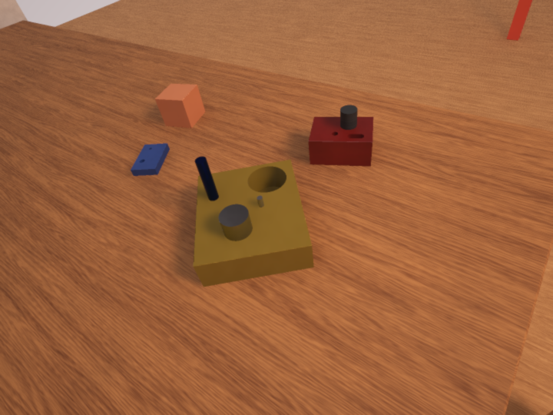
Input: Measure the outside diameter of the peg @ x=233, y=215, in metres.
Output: 0.030
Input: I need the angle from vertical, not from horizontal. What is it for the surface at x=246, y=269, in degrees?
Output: 0
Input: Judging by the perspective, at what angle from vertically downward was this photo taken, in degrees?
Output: 45
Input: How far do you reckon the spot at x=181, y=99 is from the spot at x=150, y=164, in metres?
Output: 0.120
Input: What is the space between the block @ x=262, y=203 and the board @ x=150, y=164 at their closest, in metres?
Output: 0.098
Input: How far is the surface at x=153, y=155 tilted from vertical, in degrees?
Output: 90
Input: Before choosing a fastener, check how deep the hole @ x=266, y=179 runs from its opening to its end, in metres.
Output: 0.033
